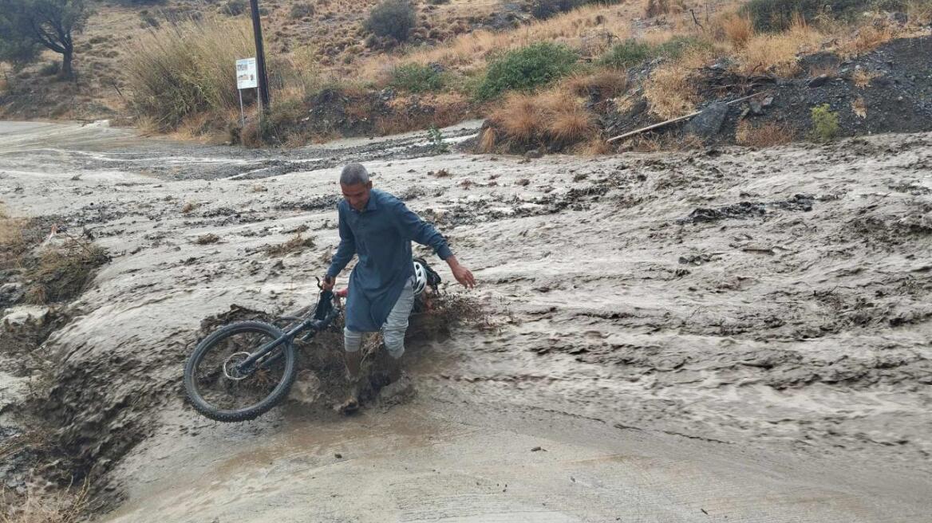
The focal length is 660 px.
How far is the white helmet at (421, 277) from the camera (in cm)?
451.6
